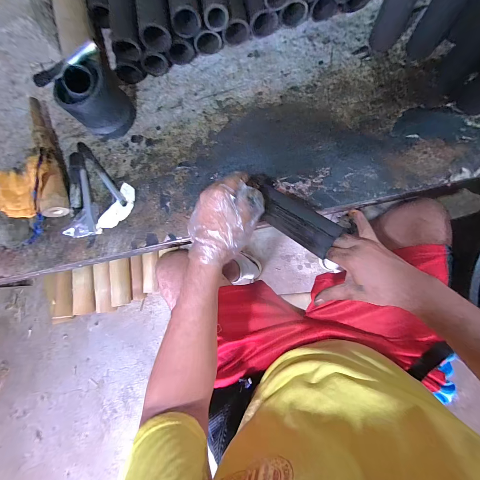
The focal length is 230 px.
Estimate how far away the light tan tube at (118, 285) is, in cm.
93.3
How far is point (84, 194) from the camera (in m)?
0.486
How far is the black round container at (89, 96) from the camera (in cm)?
45.4
